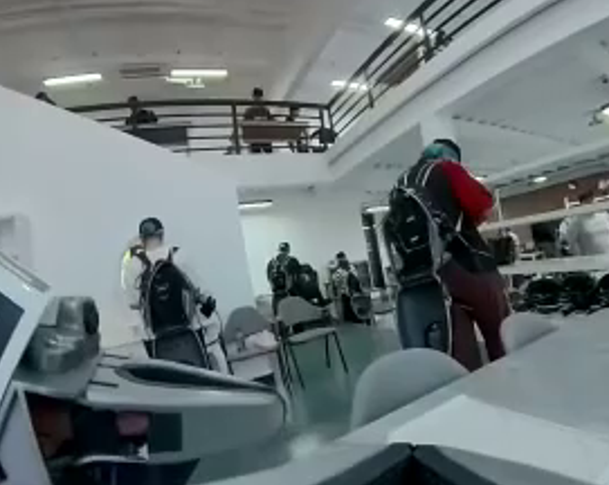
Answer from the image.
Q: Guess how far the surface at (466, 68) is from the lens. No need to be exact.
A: 2.6 meters.
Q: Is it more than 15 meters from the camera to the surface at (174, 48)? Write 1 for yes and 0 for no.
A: 0
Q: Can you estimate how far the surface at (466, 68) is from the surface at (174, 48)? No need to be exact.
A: 5.7 meters.
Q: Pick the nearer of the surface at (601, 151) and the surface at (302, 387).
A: The surface at (601, 151).
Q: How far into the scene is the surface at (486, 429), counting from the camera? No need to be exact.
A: 0.3 meters.
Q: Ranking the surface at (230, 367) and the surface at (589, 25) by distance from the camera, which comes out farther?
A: The surface at (230, 367).
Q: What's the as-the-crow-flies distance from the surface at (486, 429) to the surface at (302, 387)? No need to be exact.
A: 2.9 meters.
